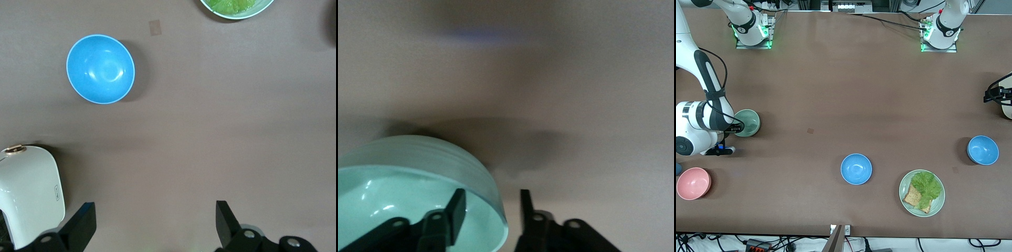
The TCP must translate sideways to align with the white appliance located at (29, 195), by eleven inches left.
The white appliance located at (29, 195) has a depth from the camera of sixteen inches.
